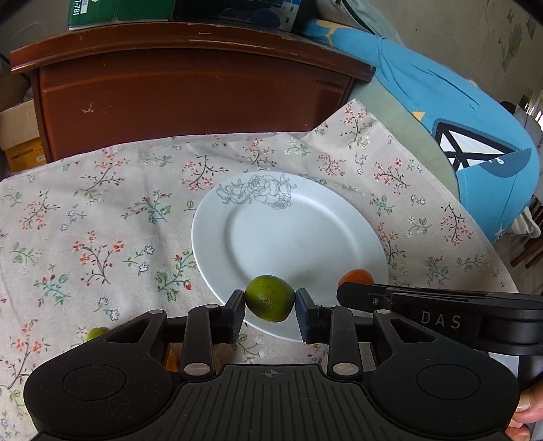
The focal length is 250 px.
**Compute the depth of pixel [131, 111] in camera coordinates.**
9.4 inches.

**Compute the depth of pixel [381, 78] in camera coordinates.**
12.3 inches.

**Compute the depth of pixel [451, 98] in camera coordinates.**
9.0 inches.

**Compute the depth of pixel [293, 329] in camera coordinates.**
7.2 inches.

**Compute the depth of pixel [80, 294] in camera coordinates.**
6.3 inches.

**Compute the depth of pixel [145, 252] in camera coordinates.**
7.9 inches.

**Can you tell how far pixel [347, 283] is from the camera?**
6.8 inches.

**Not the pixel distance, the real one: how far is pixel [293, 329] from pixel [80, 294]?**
6.9 inches.

